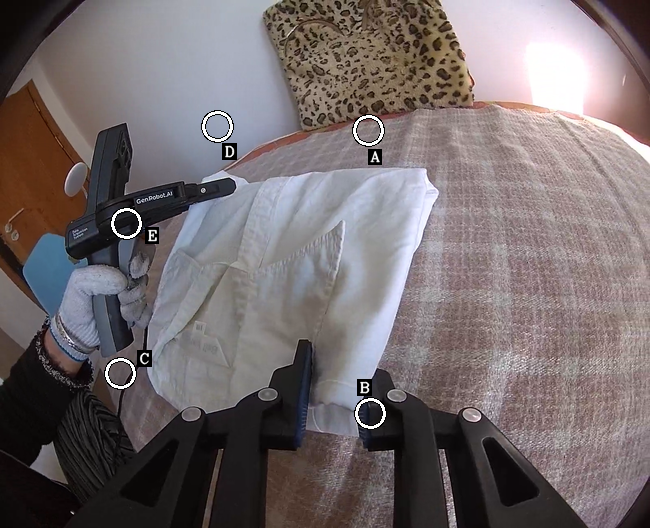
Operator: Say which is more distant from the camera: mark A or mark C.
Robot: Mark A
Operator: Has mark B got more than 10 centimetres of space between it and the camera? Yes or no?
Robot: No
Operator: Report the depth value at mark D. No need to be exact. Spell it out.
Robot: Sixty-seven centimetres
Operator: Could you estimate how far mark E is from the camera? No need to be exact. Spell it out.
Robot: Fifteen centimetres
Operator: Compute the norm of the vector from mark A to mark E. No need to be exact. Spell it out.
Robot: Thirty-five centimetres
